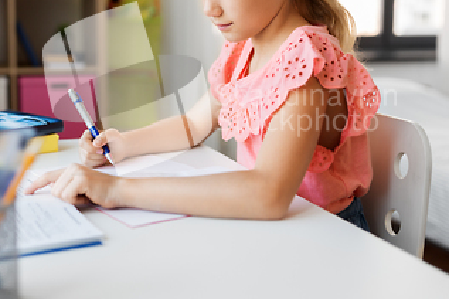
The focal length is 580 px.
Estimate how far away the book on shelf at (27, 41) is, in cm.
226.4
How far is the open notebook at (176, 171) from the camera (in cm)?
90.0
